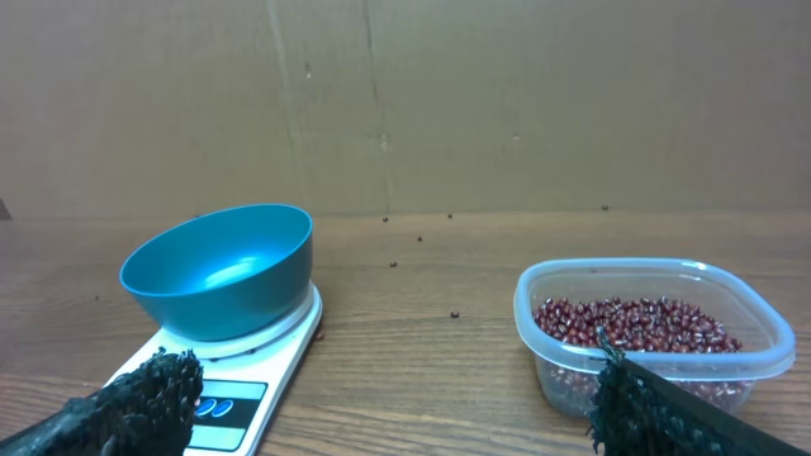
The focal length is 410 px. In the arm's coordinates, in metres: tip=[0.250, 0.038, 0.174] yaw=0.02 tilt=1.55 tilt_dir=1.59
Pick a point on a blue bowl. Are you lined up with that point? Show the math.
Blue bowl: pixel (218, 274)
Where the gripper would land if lowered vertically: below the picture
Error right in the picture ≈ -0.213 m
Error up in the picture ≈ 0.299 m
Picture right, in the arm's axes = (cos(yaw), sin(yaw)) = (cos(0.02), sin(0.02)) = (1.000, 0.020)
Picture up, in the arm's axes = (-sin(yaw), cos(yaw)) = (-0.020, 1.000)
Move = error right * picture right + error up * picture up = -0.213 * (1.000, 0.020) + 0.299 * (-0.020, 1.000) = (-0.219, 0.295) m
Goal = tip + move = (0.250, 0.038) + (-0.219, 0.295) = (0.031, 0.333) m
Distance to move = sqrt((-0.219)^2 + 0.295^2) = 0.367 m
Lined up (within 0.02 m)? 0.367 >= 0.02, so no
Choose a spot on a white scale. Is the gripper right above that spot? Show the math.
White scale: pixel (241, 379)
Where the gripper would land if lowered vertically: below the picture
Error right in the picture ≈ -0.148 m
Error up in the picture ≈ 0.171 m
Picture right, in the arm's axes = (cos(yaw), sin(yaw)) = (cos(0.02), sin(0.02)) = (1.000, 0.020)
Picture up, in the arm's axes = (-sin(yaw), cos(yaw)) = (-0.020, 1.000)
Move = error right * picture right + error up * picture up = -0.148 * (1.000, 0.020) + 0.171 * (-0.020, 1.000) = (-0.151, 0.168) m
Goal = tip + move = (0.250, 0.038) + (-0.151, 0.168) = (0.099, 0.206) m
Distance to move = sqrt((-0.151)^2 + 0.168^2) = 0.226 m
Lined up (within 0.02 m)? 0.226 >= 0.02, so no
